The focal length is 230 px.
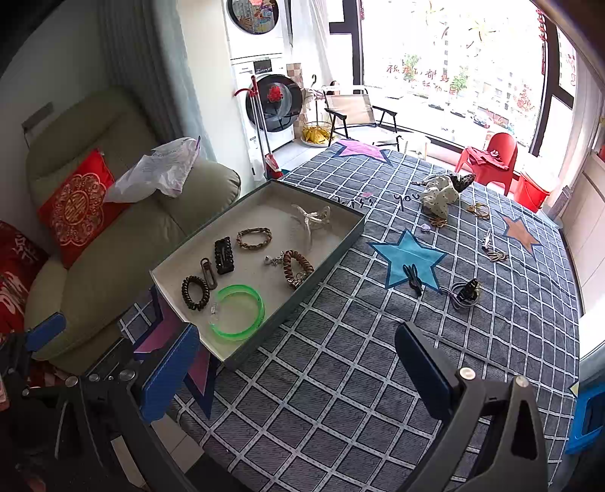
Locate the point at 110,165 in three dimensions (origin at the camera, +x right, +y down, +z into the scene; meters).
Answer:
(-0.825, -0.413, 0.730)

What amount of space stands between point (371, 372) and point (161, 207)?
721mm

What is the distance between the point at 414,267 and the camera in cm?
31.9

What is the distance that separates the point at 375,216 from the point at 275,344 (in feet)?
0.91

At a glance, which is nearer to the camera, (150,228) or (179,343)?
(179,343)

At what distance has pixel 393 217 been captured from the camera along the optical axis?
39.3 centimetres

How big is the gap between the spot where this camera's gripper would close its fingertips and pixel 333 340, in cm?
15.2

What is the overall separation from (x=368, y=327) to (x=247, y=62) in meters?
1.79

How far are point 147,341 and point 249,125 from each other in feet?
5.42

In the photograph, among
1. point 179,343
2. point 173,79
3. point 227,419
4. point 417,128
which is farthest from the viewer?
point 417,128

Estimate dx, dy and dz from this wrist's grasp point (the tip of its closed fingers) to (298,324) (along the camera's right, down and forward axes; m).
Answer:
(0.003, 0.044, 0.151)

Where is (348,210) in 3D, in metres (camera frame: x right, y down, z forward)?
(0.086, -0.078, 0.367)

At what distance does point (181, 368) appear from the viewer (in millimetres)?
85

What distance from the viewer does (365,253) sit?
13.61 inches

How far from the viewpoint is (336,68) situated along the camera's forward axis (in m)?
1.56

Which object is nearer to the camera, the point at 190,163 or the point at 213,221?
the point at 213,221

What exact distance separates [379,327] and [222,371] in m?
0.20

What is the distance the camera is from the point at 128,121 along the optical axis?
764mm

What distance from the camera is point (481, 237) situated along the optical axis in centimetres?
34.4

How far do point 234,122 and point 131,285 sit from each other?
3.267 feet

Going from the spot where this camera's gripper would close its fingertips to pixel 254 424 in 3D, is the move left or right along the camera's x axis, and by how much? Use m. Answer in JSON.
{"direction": "left", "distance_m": 0.046}

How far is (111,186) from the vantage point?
643mm

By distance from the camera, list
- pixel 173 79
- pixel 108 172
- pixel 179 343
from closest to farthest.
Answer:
pixel 179 343 < pixel 173 79 < pixel 108 172

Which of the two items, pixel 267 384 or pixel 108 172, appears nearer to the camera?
pixel 267 384

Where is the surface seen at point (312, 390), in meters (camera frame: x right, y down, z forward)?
(0.019, 0.143, 0.225)

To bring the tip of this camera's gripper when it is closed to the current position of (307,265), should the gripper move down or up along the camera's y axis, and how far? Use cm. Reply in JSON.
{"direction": "up", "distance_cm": 2.7}

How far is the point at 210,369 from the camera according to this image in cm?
24.6
